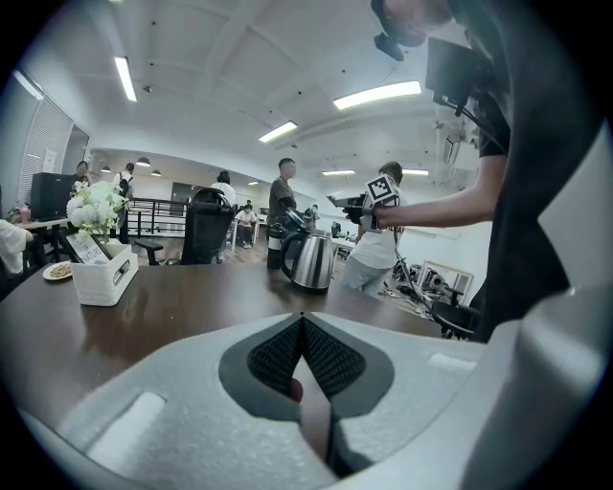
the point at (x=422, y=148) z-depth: 8 ft
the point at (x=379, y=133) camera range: 9 ft
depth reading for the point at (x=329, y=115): 9 ft
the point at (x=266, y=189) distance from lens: 18 ft
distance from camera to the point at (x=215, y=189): 3 ft
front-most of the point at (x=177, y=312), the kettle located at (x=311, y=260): the point at (x=177, y=312)
